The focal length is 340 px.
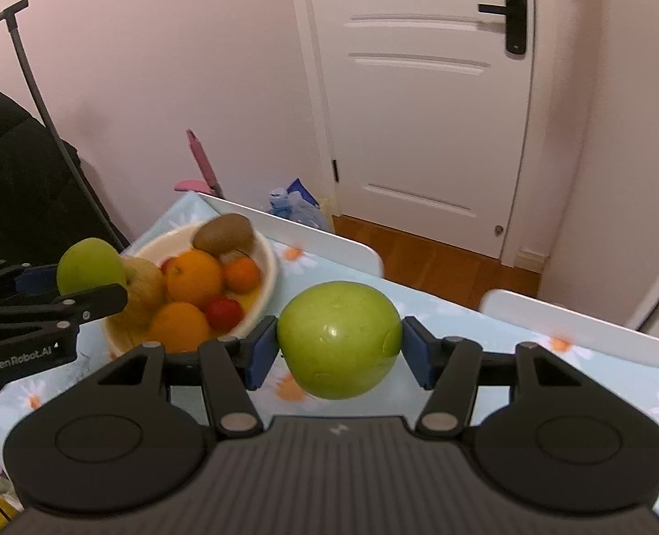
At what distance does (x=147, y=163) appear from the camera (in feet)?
2.579

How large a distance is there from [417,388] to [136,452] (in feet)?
0.784

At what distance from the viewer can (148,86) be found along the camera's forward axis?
0.697 m

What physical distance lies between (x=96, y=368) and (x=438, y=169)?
3.898ft

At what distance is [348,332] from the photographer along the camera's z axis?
11.9 centimetres

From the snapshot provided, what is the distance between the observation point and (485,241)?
4.164 ft

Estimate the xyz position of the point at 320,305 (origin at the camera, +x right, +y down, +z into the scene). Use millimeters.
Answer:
(-3, 14, 126)

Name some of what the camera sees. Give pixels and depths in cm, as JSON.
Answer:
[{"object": "brown kiwi", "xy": [226, 234], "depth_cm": 32.7}, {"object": "brownish apple", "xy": [143, 284], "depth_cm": 29.5}, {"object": "bowl", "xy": [267, 258], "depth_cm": 33.0}, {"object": "glossy yellow-green apple", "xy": [339, 341], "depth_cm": 11.8}, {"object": "red tomato-like fruit", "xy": [224, 311], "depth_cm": 29.8}, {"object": "small tangerine", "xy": [242, 274], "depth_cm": 32.6}]

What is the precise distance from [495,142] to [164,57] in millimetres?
1029

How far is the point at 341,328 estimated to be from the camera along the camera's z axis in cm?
12.0

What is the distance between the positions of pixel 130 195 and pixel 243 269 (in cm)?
65.5

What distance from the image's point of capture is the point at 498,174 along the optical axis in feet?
3.413

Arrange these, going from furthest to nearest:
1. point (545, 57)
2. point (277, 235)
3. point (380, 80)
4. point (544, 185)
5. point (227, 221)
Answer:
point (380, 80) → point (544, 185) → point (545, 57) → point (277, 235) → point (227, 221)

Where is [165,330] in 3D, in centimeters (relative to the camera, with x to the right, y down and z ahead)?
(-13.8, 5.5, 26.3)

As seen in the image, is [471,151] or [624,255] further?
[471,151]

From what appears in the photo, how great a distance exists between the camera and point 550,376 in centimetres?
7.3

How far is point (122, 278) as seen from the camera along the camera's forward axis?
19.9cm

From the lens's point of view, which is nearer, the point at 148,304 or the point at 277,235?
the point at 148,304
